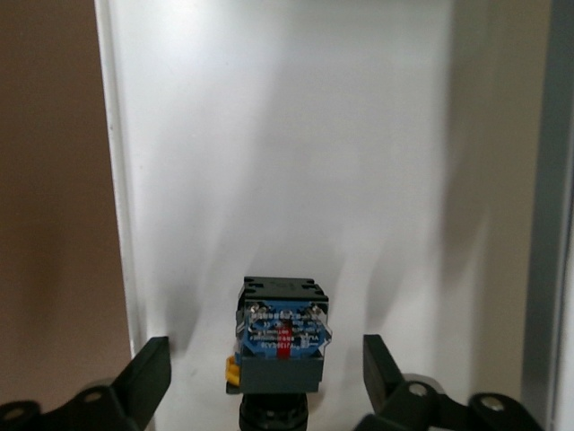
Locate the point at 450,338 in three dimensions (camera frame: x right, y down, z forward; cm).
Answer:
(8.3, 6.2, 17.6)

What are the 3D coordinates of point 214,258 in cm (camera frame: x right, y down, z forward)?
(-3.3, 1.8, 15.3)

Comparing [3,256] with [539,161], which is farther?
[3,256]

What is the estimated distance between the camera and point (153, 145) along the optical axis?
0.464 feet

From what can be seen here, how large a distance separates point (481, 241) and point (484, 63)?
82 mm

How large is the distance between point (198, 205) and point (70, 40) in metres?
0.280

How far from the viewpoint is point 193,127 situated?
0.142m

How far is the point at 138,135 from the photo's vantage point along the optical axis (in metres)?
0.140

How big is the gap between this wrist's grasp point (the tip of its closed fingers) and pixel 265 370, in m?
0.032

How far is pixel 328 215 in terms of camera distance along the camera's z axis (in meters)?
0.157

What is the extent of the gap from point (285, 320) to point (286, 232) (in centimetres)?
4.0

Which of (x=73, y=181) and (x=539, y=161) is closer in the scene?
(x=539, y=161)

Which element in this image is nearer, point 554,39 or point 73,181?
point 554,39

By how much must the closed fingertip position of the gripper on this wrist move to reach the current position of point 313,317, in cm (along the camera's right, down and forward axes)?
(2.0, -2.1, -3.1)

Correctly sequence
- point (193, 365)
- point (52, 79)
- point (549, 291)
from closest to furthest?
point (549, 291)
point (193, 365)
point (52, 79)

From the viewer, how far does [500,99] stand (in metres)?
0.157

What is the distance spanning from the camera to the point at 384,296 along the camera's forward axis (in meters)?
0.167

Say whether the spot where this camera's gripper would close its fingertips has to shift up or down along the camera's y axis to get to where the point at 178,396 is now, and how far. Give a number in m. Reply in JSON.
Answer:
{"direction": "down", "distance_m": 0.025}

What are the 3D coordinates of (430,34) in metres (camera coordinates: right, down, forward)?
(0.061, -0.078, 0.148)

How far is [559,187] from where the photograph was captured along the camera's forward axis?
0.131m

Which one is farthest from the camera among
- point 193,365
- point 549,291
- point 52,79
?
point 52,79

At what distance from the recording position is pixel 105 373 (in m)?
0.370

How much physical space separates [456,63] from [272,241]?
0.372 feet

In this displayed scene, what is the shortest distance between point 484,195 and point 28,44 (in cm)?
38.8

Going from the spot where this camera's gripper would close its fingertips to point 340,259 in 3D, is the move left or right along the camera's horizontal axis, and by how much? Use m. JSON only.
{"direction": "right", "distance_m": 0.035}

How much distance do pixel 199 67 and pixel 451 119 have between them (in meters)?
0.112

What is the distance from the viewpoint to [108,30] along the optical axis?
13.0 cm
